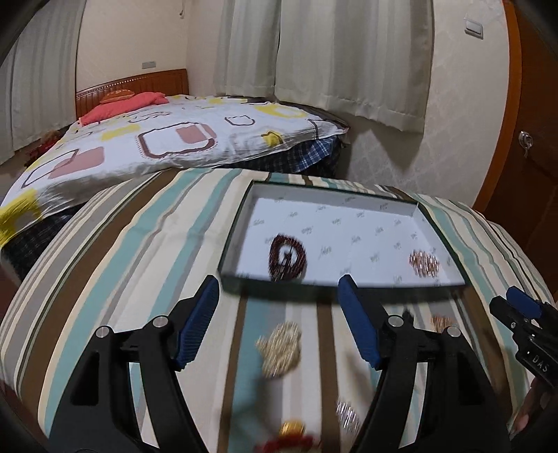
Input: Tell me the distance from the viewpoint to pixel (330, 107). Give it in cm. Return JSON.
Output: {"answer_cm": 86.7}
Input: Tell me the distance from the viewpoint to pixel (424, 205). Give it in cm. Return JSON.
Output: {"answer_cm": 41.1}
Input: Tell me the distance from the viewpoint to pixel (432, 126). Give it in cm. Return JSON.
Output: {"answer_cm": 66.1}
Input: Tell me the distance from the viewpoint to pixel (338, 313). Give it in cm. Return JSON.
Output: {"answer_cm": 21.0}
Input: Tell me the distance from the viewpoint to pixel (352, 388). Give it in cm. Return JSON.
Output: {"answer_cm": 14.2}
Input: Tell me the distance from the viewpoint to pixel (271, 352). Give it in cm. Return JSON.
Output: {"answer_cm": 15.8}
